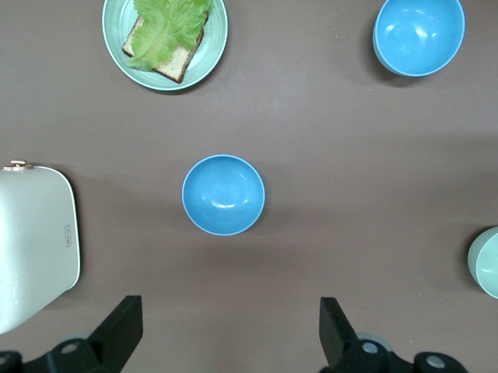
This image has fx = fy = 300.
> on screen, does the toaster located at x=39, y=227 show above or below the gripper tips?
above
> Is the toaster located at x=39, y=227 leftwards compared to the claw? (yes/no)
yes
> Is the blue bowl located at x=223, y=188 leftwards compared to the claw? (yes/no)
yes
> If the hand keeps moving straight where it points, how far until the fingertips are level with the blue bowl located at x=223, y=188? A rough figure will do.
roughly 37 centimetres
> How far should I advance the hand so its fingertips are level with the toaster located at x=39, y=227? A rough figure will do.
roughly 28 centimetres
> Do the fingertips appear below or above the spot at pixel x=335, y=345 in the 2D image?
above
